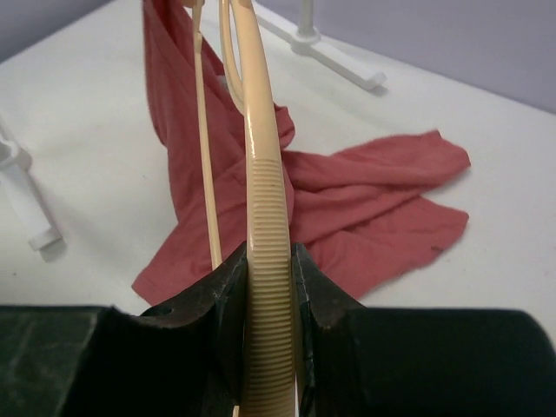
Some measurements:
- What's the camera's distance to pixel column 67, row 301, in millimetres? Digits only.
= 392
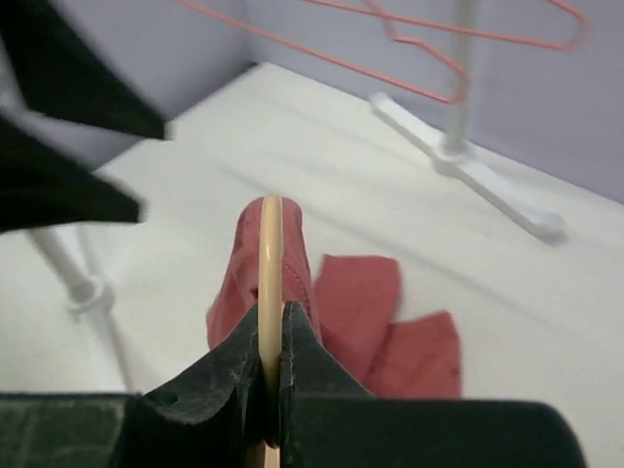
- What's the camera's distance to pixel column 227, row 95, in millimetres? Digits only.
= 915
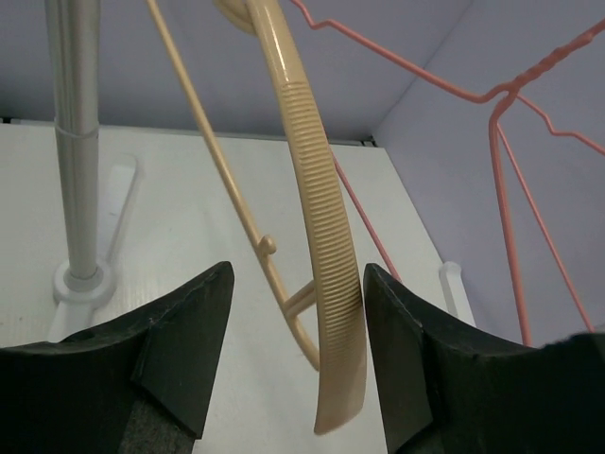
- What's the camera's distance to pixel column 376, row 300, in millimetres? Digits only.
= 119
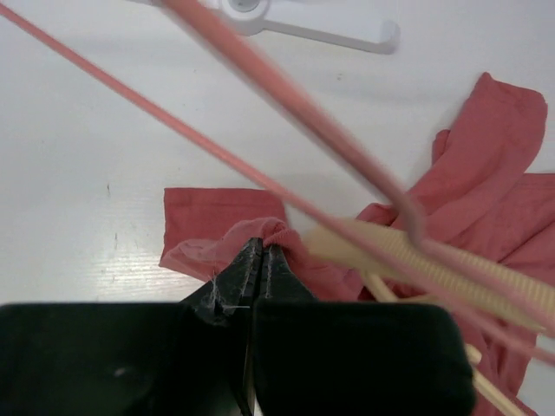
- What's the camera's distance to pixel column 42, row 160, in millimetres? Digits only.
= 380
